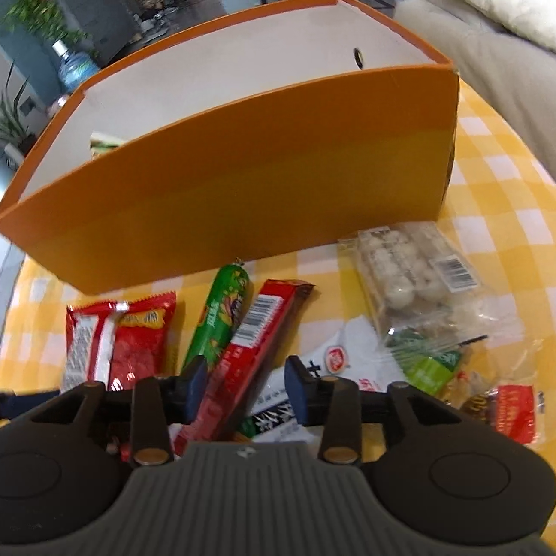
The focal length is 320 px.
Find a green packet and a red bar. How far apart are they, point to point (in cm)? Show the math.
Green packet: at (429, 367), depth ≈ 12.7 cm
Red bar: at (247, 355), depth ≈ 16.8 cm
Gap in the image plane ≈ 8.3 cm
Depth gap = 16.8 − 12.7 = 4.1 cm
Total distance = √(gap in the image plane² + depth gap²) = √(8.3² + 4.1²) = 9.3 cm
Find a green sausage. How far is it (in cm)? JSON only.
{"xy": [217, 316], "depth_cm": 18.9}
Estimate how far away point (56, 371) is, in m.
0.240
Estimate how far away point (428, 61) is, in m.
0.119
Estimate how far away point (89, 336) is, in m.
0.194
